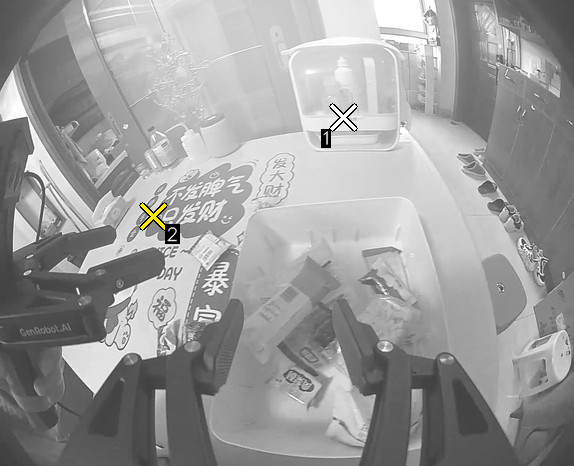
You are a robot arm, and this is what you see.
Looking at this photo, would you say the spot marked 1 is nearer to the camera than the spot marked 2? yes
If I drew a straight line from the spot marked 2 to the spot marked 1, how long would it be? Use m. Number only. 0.584
